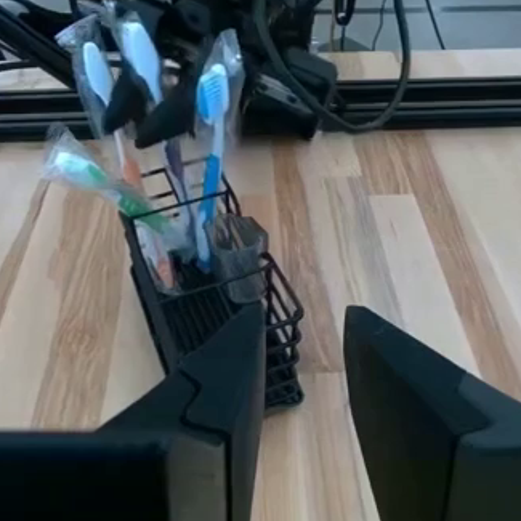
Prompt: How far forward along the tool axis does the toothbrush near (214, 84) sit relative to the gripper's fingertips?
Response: approximately 20.0 cm

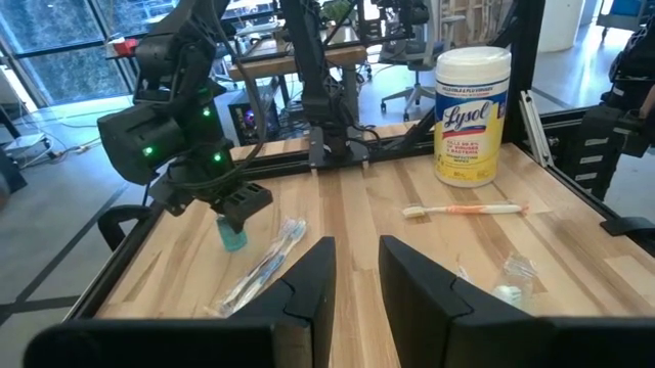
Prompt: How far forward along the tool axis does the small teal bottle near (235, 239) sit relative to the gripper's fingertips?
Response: approximately 35.6 cm

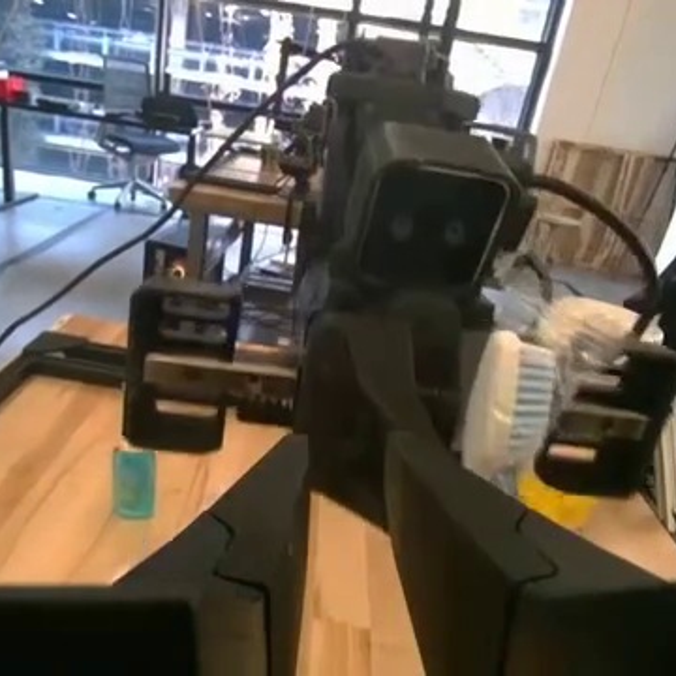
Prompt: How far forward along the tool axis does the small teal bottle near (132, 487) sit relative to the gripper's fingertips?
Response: approximately 34.7 cm

